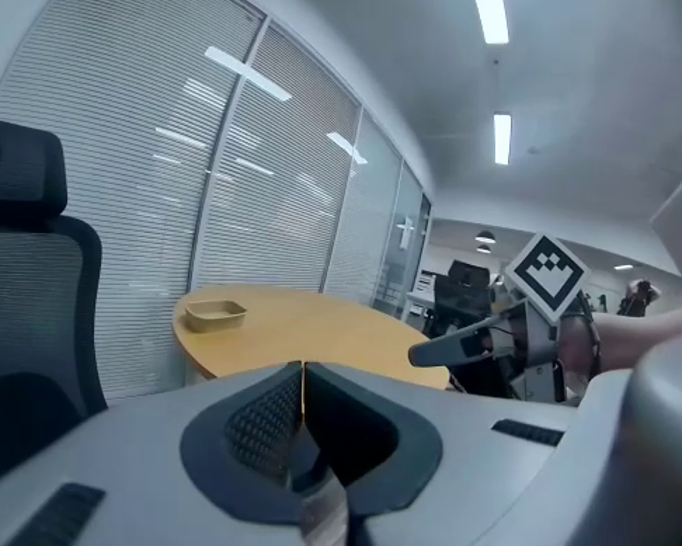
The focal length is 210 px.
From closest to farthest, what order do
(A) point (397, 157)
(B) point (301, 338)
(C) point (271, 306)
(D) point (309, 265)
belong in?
(B) point (301, 338)
(C) point (271, 306)
(D) point (309, 265)
(A) point (397, 157)

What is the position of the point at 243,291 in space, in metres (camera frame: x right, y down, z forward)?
(-0.513, 0.100, 1.038)

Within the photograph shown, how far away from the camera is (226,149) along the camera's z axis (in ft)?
3.24

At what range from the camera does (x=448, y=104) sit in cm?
228.9

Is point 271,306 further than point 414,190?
No

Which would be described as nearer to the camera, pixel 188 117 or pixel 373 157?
pixel 188 117

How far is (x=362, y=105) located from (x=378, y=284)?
2323 mm

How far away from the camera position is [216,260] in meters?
1.11

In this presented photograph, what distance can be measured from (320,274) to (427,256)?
4.12 m

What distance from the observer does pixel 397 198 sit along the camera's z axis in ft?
10.12

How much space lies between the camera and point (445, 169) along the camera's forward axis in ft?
13.18

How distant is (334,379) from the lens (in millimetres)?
90

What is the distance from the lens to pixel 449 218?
466.8 centimetres

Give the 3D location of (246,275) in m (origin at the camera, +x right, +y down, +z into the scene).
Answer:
(-0.629, 0.021, 1.318)

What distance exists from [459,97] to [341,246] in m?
2.47

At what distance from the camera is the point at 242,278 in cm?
129.5

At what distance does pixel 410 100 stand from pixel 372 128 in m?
0.93
